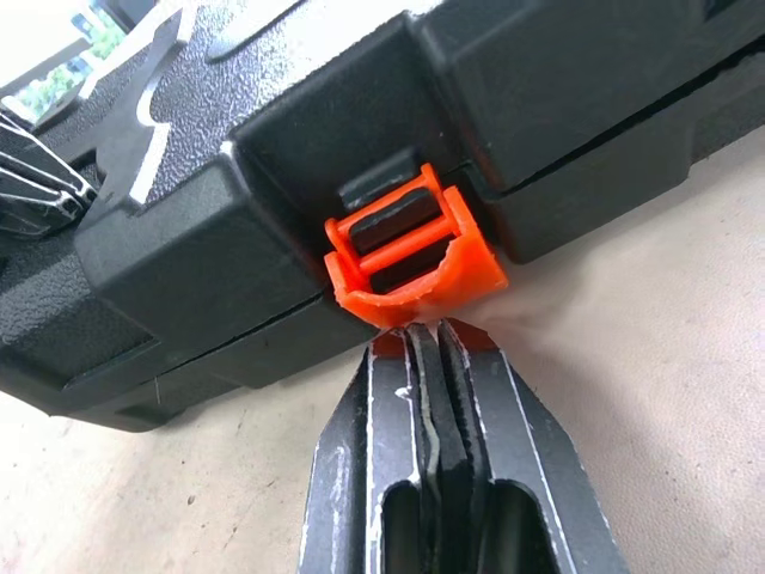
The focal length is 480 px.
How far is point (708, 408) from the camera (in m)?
0.080
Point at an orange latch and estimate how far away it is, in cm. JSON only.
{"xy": [466, 272], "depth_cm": 8.0}
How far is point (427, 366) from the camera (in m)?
0.080
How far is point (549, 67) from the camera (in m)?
0.071
